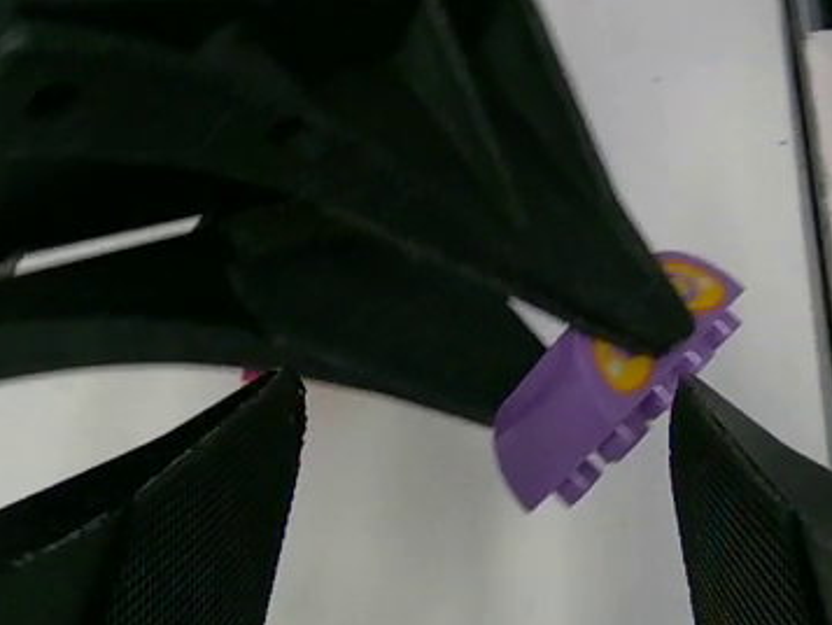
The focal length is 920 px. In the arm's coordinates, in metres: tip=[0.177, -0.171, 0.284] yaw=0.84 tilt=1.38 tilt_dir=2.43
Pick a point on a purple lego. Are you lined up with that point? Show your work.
Purple lego: pixel (590, 399)
Going straight down, the gripper lands at: (501, 442)
Offset right in the image ≈ 0.018 m
Offset up in the image ≈ 0.003 m
Image right, in the arm's axes = (cos(yaw), sin(yaw)) = (cos(0.84), sin(0.84)) = (0.667, 0.745)
Image up, in the arm's axes = (-sin(yaw), cos(yaw)) = (-0.745, 0.667)
Move = offset right · image right + offset up · image up = 0.018 · (0.667, 0.745) + 0.003 · (-0.745, 0.667) = (0.010, 0.015) m
Target = tip + move = (0.177, -0.171) + (0.010, 0.015) = (0.187, -0.156) m
Length of the move = √(0.010² + 0.015²) = 0.018 m
Lined up (within 0.02 m)? 0.018 < 0.02, so yes
